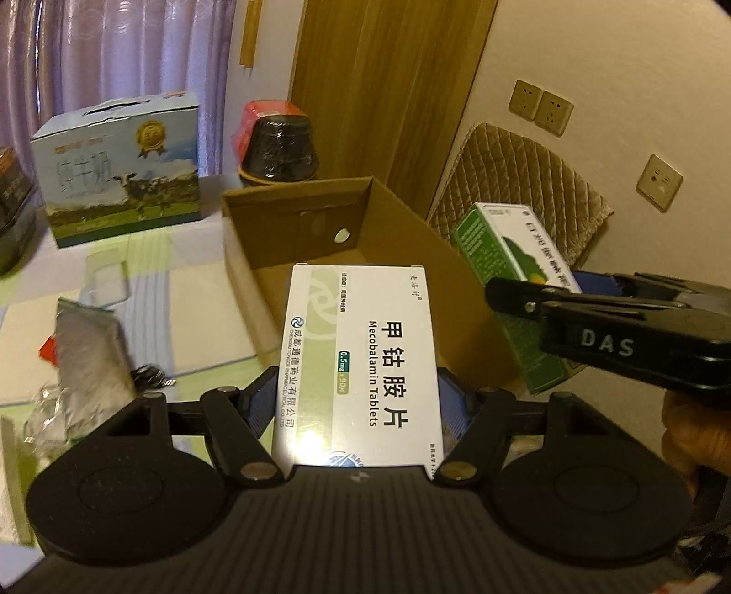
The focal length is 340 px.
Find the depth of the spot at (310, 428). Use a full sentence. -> The spot at (310, 428) is at a depth of 12.8 cm.
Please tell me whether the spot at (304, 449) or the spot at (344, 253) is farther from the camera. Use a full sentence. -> Comparing the spot at (304, 449) with the spot at (344, 253), the object at greater depth is the spot at (344, 253).
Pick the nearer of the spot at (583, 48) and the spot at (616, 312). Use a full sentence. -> Out of the spot at (583, 48) and the spot at (616, 312), closest to the camera is the spot at (616, 312).
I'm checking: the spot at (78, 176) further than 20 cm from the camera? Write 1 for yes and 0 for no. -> 1
